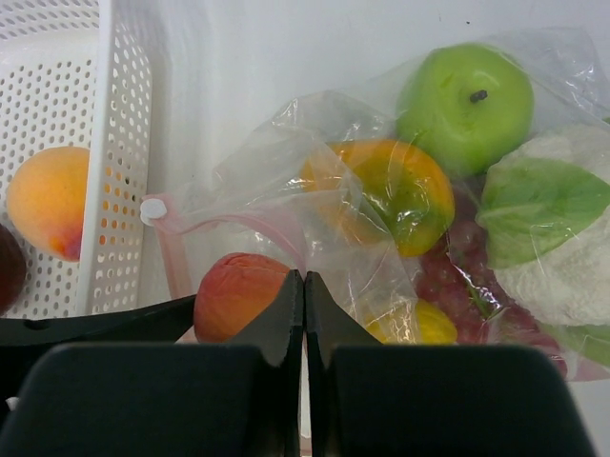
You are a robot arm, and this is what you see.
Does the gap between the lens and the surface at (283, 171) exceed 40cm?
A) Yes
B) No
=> B
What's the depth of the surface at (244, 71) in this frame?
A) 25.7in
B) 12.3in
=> B
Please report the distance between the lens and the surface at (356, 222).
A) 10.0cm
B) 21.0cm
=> B
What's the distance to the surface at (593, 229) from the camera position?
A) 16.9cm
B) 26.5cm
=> A
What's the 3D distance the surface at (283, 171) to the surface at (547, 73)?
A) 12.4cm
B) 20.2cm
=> B
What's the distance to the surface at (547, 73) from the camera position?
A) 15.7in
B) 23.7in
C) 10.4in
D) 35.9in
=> C
